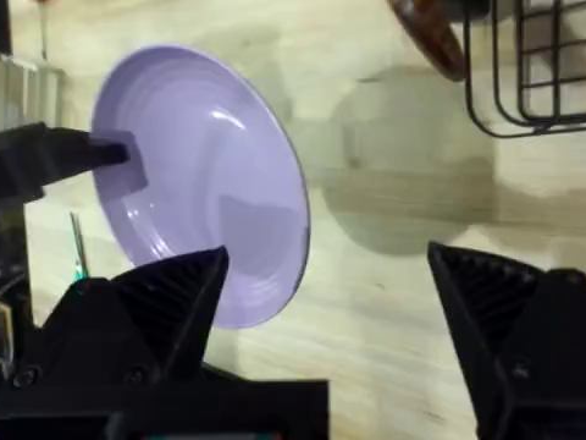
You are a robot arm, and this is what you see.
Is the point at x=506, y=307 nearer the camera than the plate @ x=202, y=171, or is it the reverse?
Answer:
The point at x=506, y=307
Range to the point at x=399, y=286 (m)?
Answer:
0.457 m
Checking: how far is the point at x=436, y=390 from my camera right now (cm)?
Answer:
44.7 cm
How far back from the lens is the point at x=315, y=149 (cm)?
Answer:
50.0 cm
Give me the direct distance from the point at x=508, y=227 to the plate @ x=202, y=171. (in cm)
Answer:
26.9 cm
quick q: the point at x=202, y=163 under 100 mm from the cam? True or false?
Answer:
False
